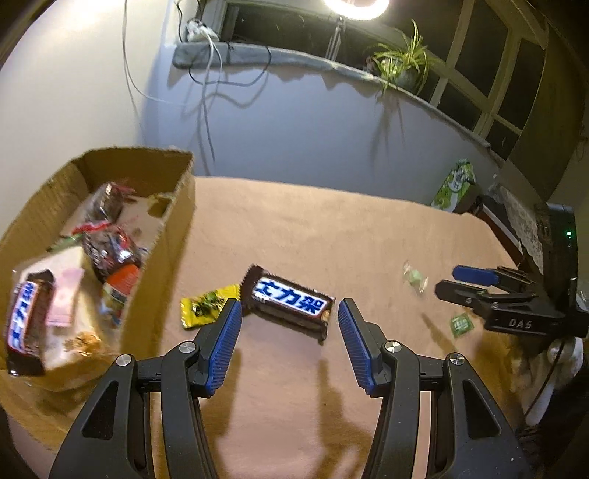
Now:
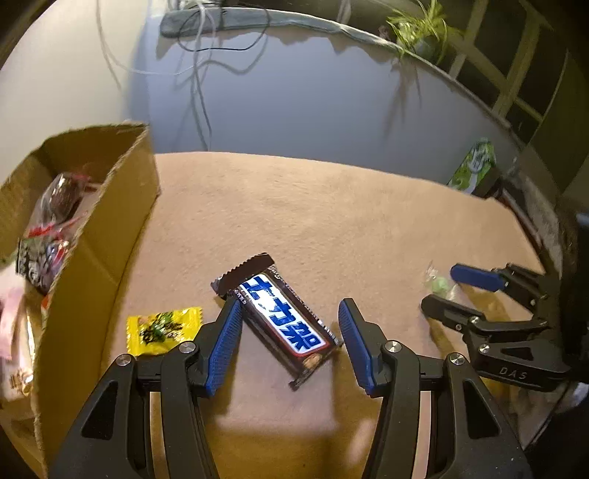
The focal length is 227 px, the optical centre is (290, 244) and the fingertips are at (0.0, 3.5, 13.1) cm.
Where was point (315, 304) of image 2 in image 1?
[320, 287]
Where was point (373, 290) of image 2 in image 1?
[362, 279]
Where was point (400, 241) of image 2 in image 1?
[382, 246]
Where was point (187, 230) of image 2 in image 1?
[222, 236]
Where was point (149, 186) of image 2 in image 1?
[191, 201]
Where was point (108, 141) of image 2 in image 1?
[155, 161]
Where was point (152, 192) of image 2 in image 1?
[192, 207]
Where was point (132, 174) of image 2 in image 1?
[186, 191]
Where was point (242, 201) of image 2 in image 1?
[262, 217]
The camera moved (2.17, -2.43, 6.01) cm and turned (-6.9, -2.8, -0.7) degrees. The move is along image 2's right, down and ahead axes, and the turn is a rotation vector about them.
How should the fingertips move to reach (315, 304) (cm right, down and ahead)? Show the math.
Match in image 1: (320, 287)
Lens distortion: small
With the camera's turn undone = (320, 287) rotated by (6.9, 2.8, 0.7) degrees = (330, 260)
Parallax in y = 260 - 304 = -44 px
Pixels from centre = 260 - 244 = 16 px
Depth = (focal length · move down - pixels from centre · move ahead) / parallax = (227 · (-2.43) - 16 · 6.01) / (-44) = (-551.61 - 96.16) / (-44) = -647.77 / (-44) = 14.7 cm
Right of the camera = (x - centre x) · depth / focal length = (315 - 290) · 14.7 / 227 = 1.6 cm
Down from the camera = (y - centre y) · depth / focal length = (304 - 244) · 14.7 / 227 = 3.9 cm
Offset = (right, down, depth) - fingertips = (1.6, 3.9, 14.7) - (0.0, 3.5, 13.1) = (1.6, 0.4, 1.6) cm
Would the fingertips close on that exact spot? maybe
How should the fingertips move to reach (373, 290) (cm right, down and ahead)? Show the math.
Match in image 1: (362, 279)
Lens distortion: small
With the camera's turn undone = (362, 279) rotated by (6.9, 2.8, 0.7) degrees = (373, 253)
Parallax in y = 253 - 290 = -37 px
Pixels from centre = 253 - 244 = 9 px
Depth = (focal length · move down - pixels from centre · move ahead) / parallax = (227 · (-2.43) - 9 · 6.01) / (-37) = (-551.61 - 54.09) / (-37) = -605.7 / (-37) = 16.4 cm
Right of the camera ≈ 6.4 cm
Down from the camera ≈ 3.5 cm
Offset = (right, down, depth) - fingertips = (6.4, 3.5, 16.4) - (0.0, 3.5, 13.1) = (6.4, 0.0, 3.3) cm
Would the fingertips close on that exact spot? no
